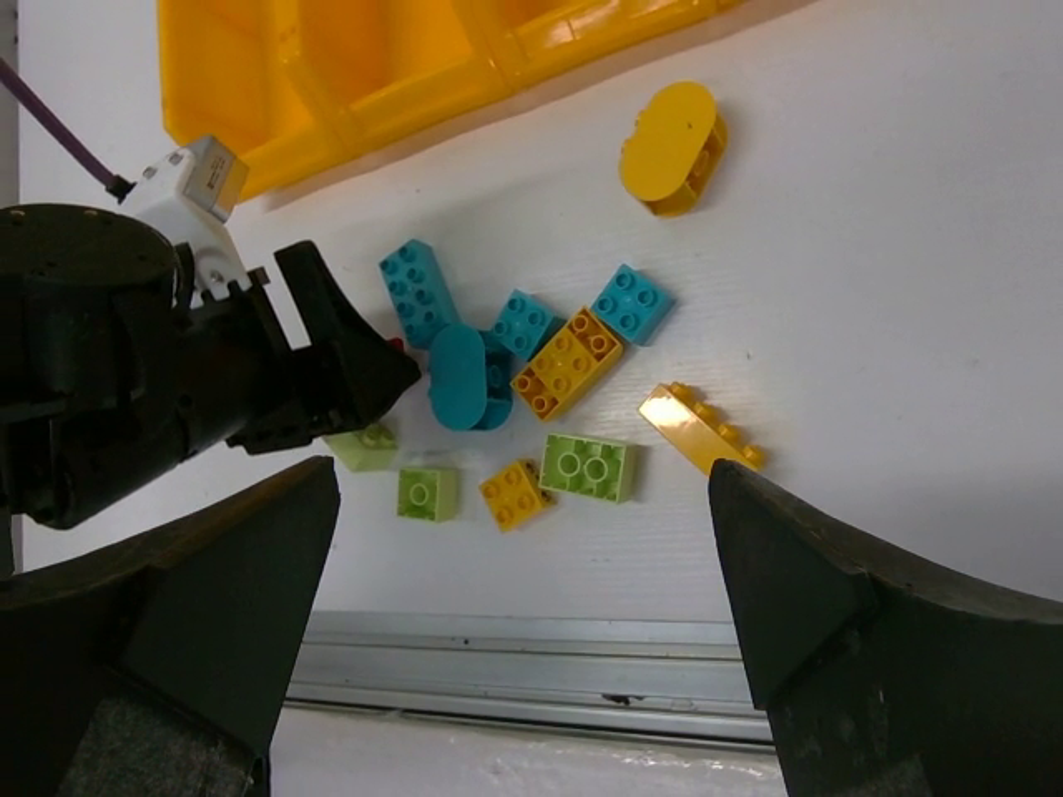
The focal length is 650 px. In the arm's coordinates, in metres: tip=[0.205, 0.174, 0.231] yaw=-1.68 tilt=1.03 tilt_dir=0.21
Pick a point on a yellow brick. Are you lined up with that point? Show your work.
Yellow brick: at (688, 422)
Spot straight below the gripper: (733, 458)
Offset right in the image ~ -0.015 m
Offset up in the image ~ 0.018 m
Image right, in the arm's axes = (cos(yaw), sin(yaw)) = (cos(-1.68), sin(-1.68)) = (-0.109, -0.994)
Image up, in the arm's axes = (-sin(yaw), cos(yaw)) = (0.994, -0.109)
Move = offset right * image right + offset up * image up = -0.015 * (-0.109, -0.994) + 0.018 * (0.994, -0.109) = (0.020, 0.013) m
Target = tip + move = (0.205, 0.174) + (0.020, 0.013) = (0.225, 0.187) m
Length of the move = sqrt(0.020**2 + 0.013**2) = 0.024 m
Lined up (within 0.02 m)? 0.024 >= 0.02, so no
